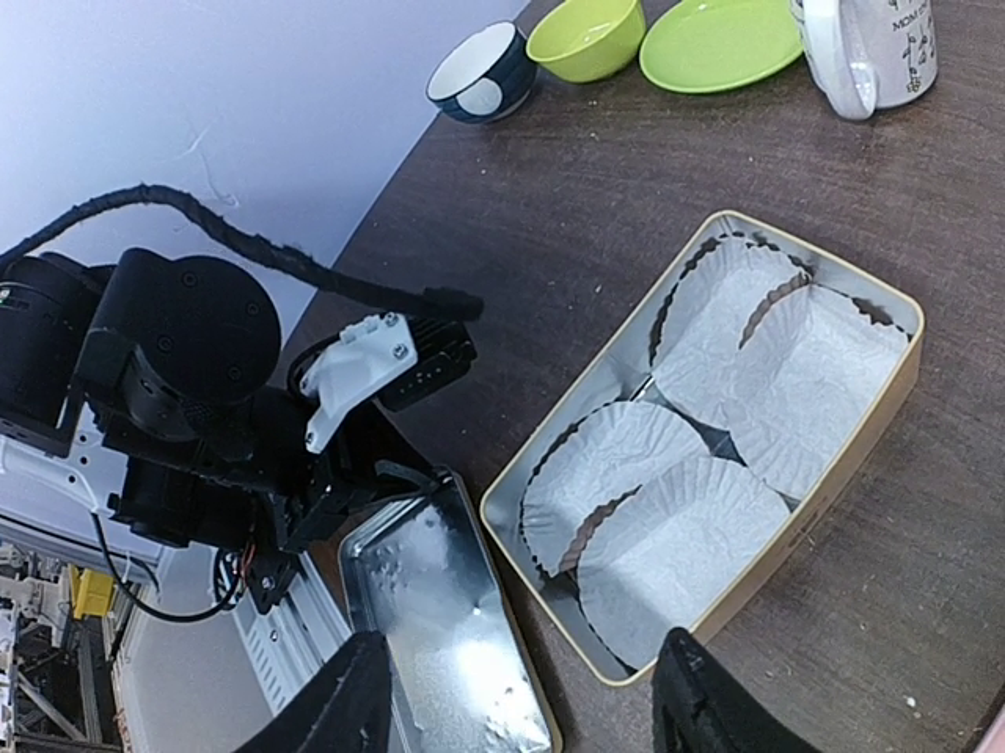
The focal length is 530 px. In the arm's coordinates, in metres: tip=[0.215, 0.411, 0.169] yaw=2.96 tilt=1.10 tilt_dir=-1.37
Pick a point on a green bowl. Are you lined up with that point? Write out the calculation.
Green bowl: at (605, 40)
Where the gripper would land if lowered straight down: (731, 646)
Offset right in the picture ≈ 0.025 m (as if seen from straight overhead; perspective puts the point's pixel left of the landing spot)
Offset up in the picture ≈ 0.407 m
Picture right, in the arm's axes = (cos(yaw), sin(yaw)) = (cos(2.96), sin(2.96)) = (-0.984, 0.181)
Picture up, in the arm's axes = (-sin(yaw), cos(yaw)) = (-0.181, -0.984)
Move = offset right · picture right + offset up · picture up = 0.025 · (-0.984, 0.181) + 0.407 · (-0.181, -0.984) = (-0.098, -0.396) m
New position = tip + move = (0.215, 0.411) + (-0.098, -0.396) = (0.117, 0.015) m
Distance to move = √((-0.098)² + (-0.396)²) = 0.408 m
Lined up (within 0.02 m)? 0.408 ≥ 0.02, so no
